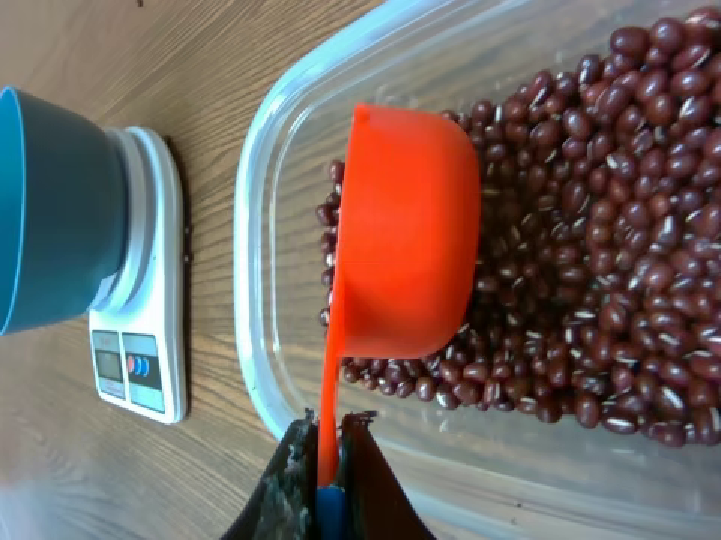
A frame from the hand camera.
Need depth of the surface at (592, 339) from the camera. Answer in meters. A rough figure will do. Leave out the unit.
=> 0.13
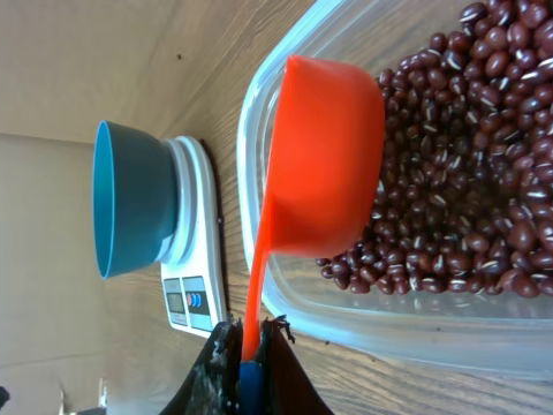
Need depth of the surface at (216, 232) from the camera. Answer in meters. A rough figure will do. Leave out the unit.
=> 0.37
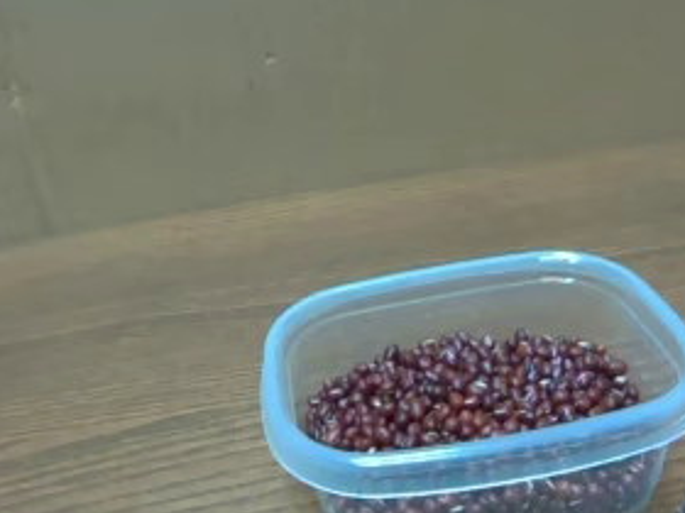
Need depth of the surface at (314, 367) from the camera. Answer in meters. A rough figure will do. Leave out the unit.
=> 0.35
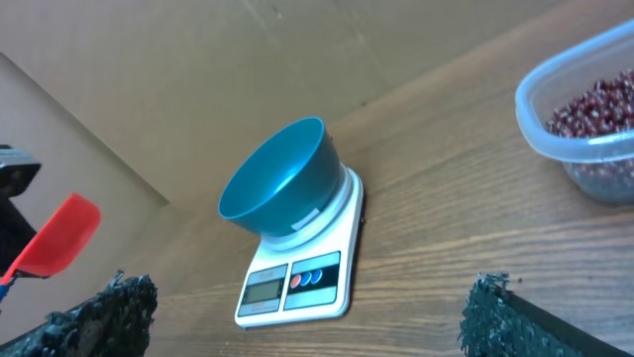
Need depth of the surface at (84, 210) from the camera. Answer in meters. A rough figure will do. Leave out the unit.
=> 0.26
